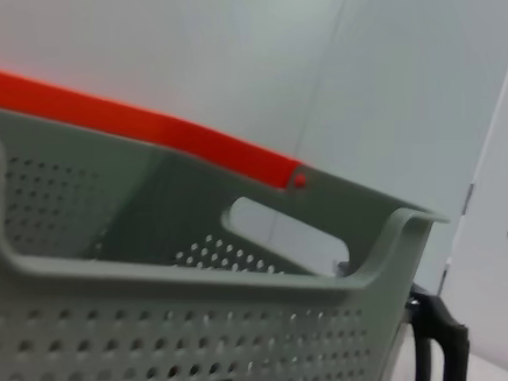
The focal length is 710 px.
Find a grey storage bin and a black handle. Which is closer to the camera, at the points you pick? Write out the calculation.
Grey storage bin: at (12, 288), depth ≈ 20.6 cm
Black handle: at (434, 323), depth ≈ 53.8 cm
Compare the depths: 20.6 < 53.8
Closer to the camera: grey storage bin
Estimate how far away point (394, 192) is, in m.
0.824
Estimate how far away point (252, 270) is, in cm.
48.5
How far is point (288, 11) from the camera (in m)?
0.628
